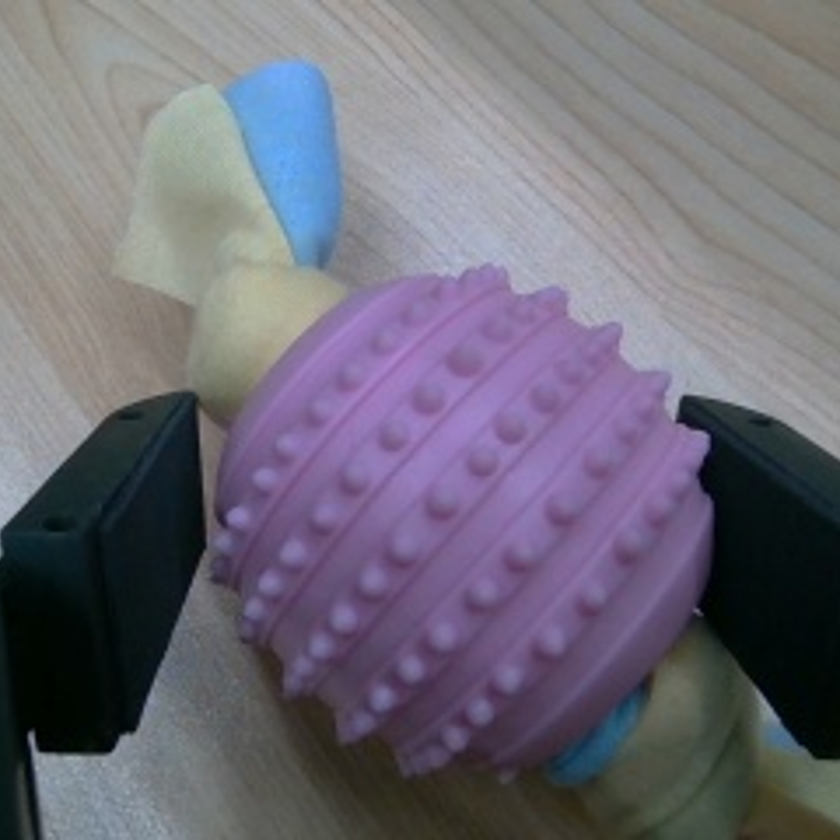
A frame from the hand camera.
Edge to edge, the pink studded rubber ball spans five centimetres.
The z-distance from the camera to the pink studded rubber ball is seven centimetres.
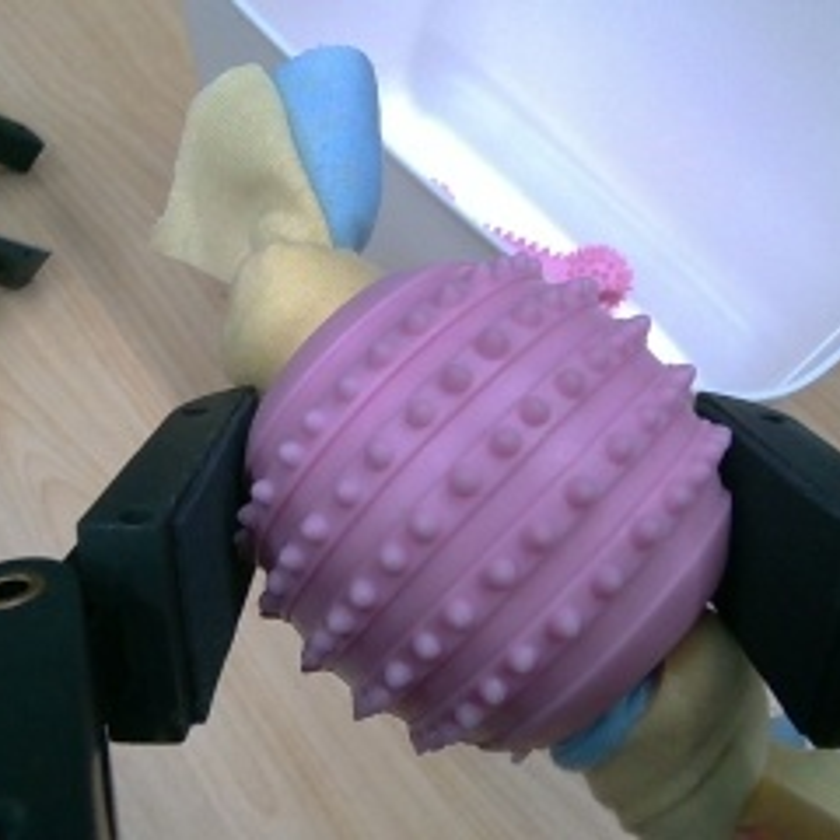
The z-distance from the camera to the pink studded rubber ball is seven centimetres.
